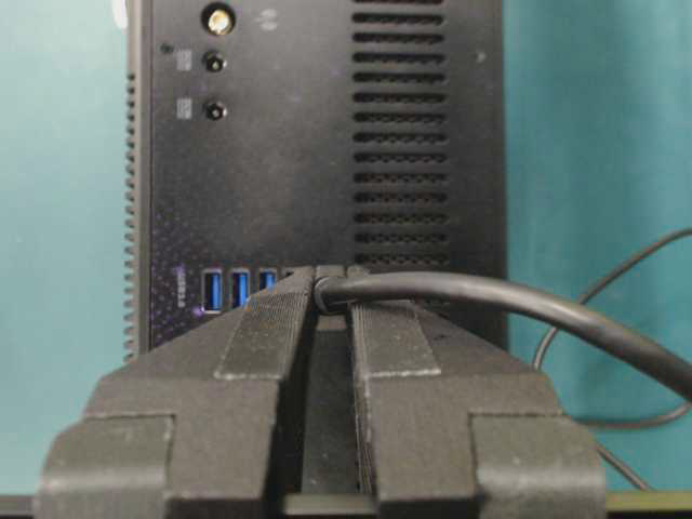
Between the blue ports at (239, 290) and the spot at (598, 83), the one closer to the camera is the blue ports at (239, 290).
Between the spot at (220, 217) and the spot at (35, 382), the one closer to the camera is the spot at (220, 217).
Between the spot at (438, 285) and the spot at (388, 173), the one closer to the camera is the spot at (438, 285).
